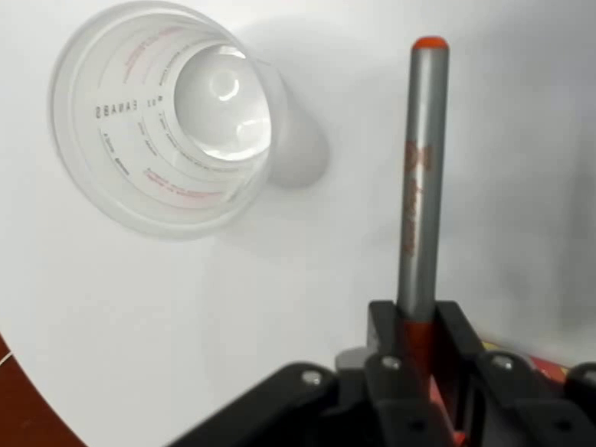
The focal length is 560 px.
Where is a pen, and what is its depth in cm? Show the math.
Pixel: (424, 181)
Edge pixels: (401, 207), (439, 209)
Apparent size = √((439 - 401)² + (209 - 207)²) = 38 px
Physical size ≈ 1.1 cm
Depth = focal length × physical size / apparent size = 560 × 1.1 / 38 = 16.2 cm
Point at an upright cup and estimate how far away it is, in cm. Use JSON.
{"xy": [156, 129], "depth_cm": 29.9}
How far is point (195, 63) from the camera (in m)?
0.319
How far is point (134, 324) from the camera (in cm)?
38.8
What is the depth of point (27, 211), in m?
0.365
